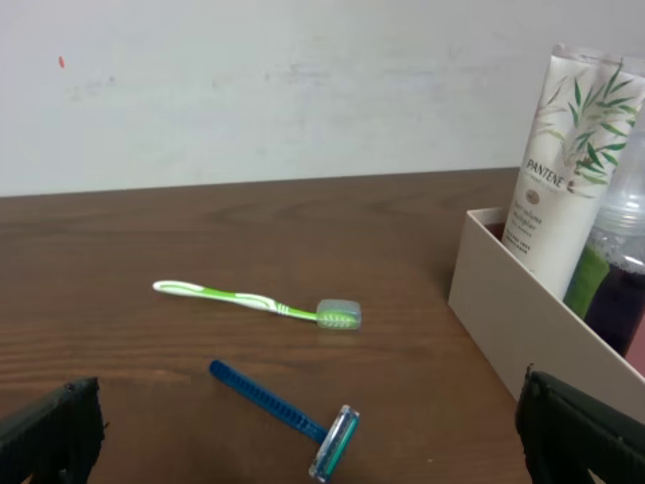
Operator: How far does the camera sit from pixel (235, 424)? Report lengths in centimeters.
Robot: 27.9cm
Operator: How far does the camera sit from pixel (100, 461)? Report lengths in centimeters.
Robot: 25.4cm
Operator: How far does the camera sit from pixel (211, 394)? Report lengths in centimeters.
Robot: 29.9cm
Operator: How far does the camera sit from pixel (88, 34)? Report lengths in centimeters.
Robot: 48.2cm
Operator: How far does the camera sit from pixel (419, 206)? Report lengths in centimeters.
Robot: 55.3cm
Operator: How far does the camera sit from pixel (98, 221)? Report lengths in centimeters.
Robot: 50.8cm
